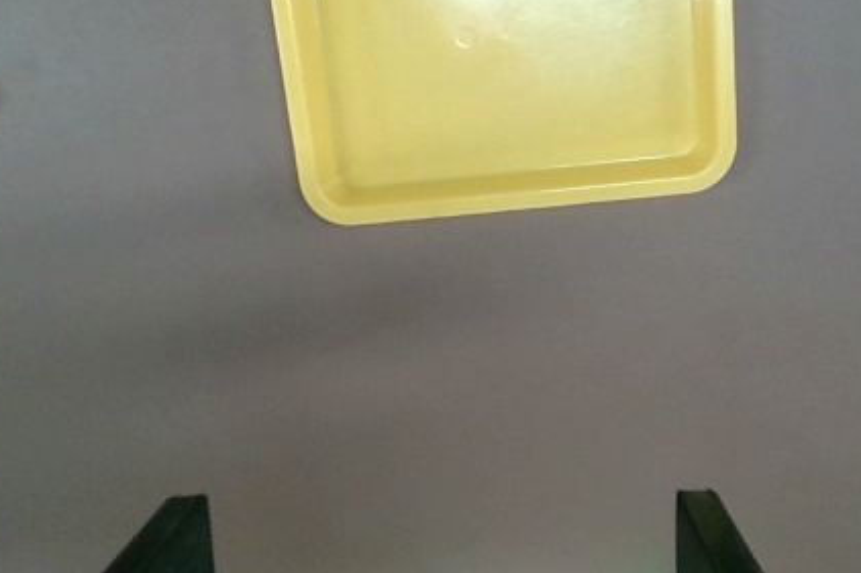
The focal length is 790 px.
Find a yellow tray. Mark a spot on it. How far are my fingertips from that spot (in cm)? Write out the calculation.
Where the fingertips would meet: at (444, 506), depth ≈ 16.4 cm
Yellow tray: at (502, 23), depth ≈ 59.9 cm
Ahead = object depth − fingertip depth = 59.9 − 16.4 = 43.5 cm
Right of the fingertips ≈ 1.6 cm
Down from the fingertips ≈ -20.8 cm
Distance = √(ahead² + right² + down²) = √(43.5² + 1.6² + (-20.8)²) = 48.2 cm
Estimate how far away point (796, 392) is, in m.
0.667
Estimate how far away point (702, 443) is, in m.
0.678
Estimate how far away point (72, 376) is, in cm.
66.8
